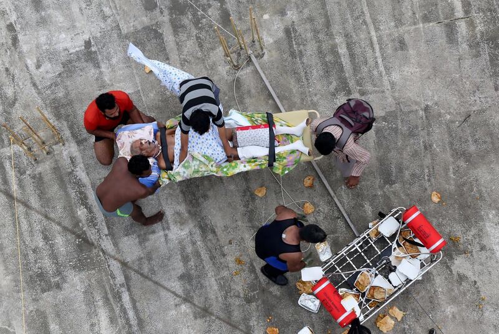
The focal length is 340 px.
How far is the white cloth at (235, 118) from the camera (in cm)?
411.7
